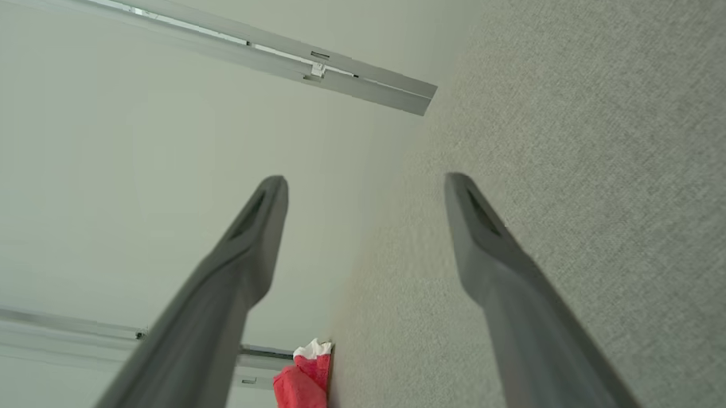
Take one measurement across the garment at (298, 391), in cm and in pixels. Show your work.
Real size ≈ 7.1 cm
Edges: (274, 391), (327, 391)
Apparent size = 327 − 274 = 53 px
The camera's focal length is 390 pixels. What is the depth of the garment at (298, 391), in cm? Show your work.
Depth = focal length × real size / apparent size = 390 × 7.1 / 53 = 52.2 cm
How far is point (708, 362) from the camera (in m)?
0.134
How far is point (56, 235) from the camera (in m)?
1.015
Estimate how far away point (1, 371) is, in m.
1.101
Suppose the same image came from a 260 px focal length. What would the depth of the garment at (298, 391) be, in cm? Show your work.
Depth = focal length × real size / apparent size = 260 × 7.1 / 53 = 34.8 cm
